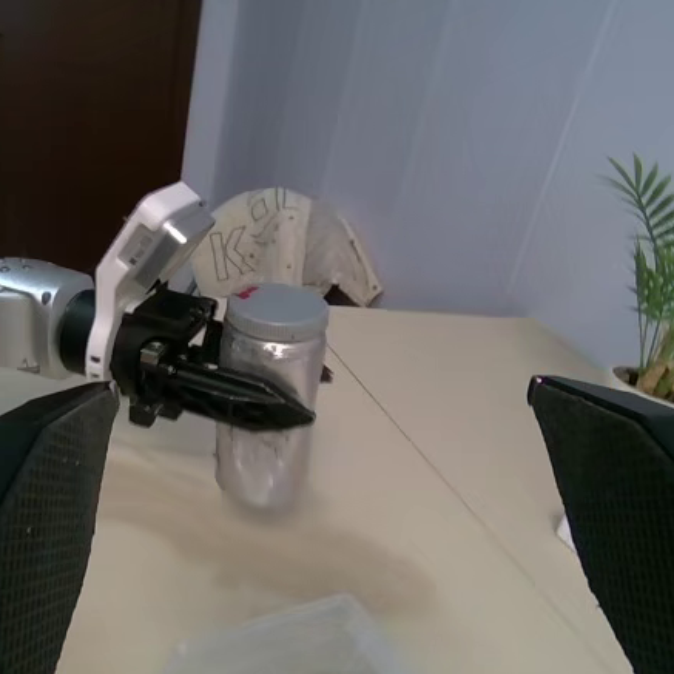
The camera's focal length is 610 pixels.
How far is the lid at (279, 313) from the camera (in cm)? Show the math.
Real size ~ 5.4 cm
Opposite edges: (227, 313), (327, 313)
Apparent size = 327 - 227 = 100 px
Depth = focal length * real size / apparent size = 610 * 5.4 / 100 = 32.9 cm
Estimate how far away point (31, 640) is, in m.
0.068
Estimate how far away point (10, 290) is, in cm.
32.1
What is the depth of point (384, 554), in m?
0.398
